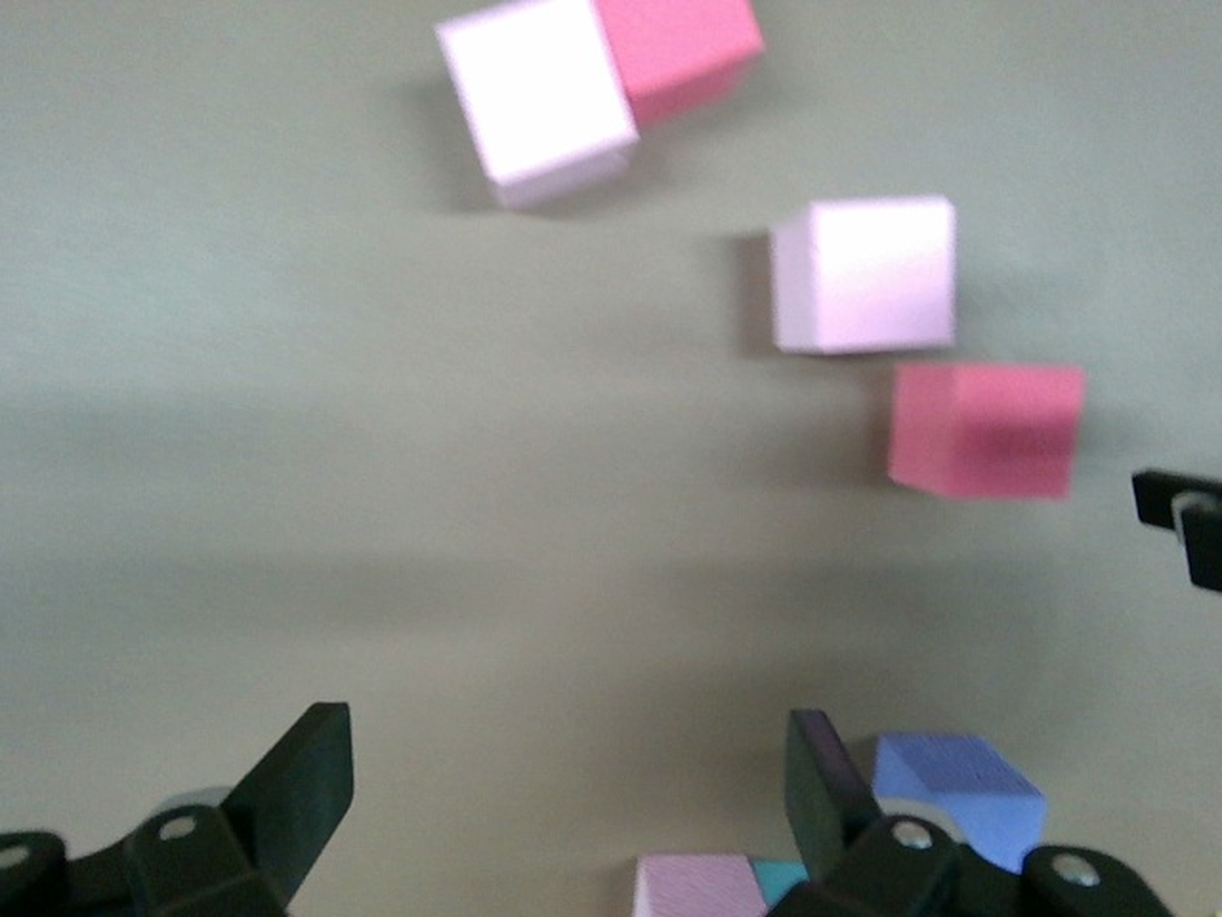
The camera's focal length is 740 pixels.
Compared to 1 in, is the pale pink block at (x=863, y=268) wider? Yes.
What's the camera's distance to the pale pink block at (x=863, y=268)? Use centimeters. The depth is 30.9 cm.
